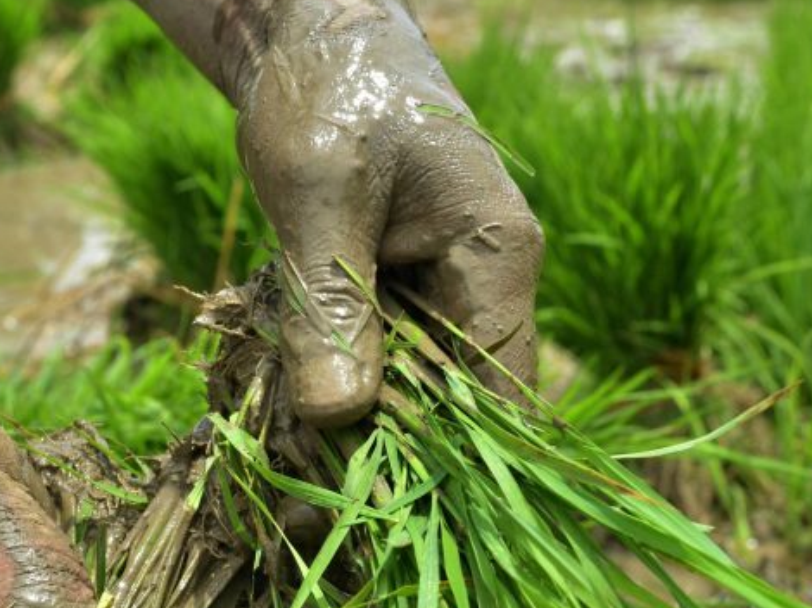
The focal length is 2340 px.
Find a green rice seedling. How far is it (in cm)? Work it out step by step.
Pixel: (617, 208)
Edge pixels: (498, 38), (698, 368)
Size in the image = √((698 − 498)² + (368 − 38)²) = 386 px
True size ≈ 26.7 cm
Depth = focal length × true size / size in the image = 2340 × 26.7 / 386 = 161.9 cm
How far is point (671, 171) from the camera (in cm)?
160.4
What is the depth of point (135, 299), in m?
1.935
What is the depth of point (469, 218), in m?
1.122
